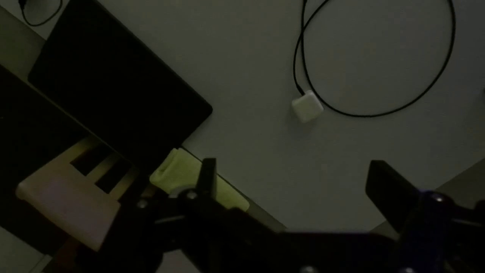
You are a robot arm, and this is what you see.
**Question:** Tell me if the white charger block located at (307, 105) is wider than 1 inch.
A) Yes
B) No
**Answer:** A) Yes

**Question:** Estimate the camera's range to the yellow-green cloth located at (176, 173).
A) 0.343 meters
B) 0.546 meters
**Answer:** B) 0.546 meters

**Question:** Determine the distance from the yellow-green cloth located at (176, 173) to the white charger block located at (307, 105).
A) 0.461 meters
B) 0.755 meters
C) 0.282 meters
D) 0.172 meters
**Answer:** C) 0.282 meters

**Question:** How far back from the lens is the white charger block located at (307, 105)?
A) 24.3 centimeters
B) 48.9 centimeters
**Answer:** B) 48.9 centimeters

